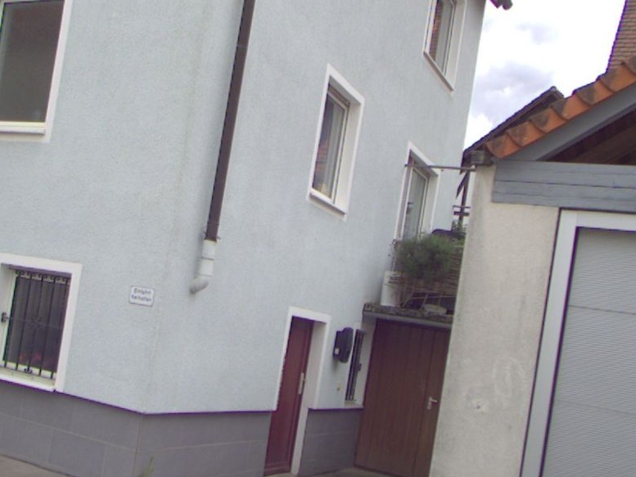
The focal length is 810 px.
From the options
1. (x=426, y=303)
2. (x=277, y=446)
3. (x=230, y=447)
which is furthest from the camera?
(x=426, y=303)

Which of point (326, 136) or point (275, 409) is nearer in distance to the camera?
point (275, 409)

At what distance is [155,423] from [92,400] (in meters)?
0.58

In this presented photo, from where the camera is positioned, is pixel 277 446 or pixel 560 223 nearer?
pixel 560 223

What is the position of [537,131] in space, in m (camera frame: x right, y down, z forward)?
(1.41, -0.66, 5.59)

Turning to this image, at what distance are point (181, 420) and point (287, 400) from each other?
8.32 ft

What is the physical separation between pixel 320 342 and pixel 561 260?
4.58 meters

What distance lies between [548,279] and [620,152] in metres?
1.40

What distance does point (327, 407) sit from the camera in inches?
395

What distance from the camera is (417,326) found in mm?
11226

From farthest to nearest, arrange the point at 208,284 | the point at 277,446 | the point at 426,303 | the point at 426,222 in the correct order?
the point at 426,222 > the point at 426,303 > the point at 277,446 > the point at 208,284

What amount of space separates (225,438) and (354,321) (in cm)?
315

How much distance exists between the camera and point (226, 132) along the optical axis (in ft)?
22.9

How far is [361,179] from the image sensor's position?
10.3 metres

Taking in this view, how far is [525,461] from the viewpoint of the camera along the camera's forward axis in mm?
5411

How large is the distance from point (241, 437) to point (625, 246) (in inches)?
163

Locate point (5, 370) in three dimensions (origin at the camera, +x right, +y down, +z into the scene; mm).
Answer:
(-2945, 1187, 7251)

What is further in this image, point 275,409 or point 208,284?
point 275,409

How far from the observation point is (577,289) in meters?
5.64

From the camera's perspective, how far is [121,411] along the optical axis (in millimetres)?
6572

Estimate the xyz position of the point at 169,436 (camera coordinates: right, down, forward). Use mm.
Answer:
(-1284, 1659, 6835)

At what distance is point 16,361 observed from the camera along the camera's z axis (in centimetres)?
753

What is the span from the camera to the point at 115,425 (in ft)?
21.5
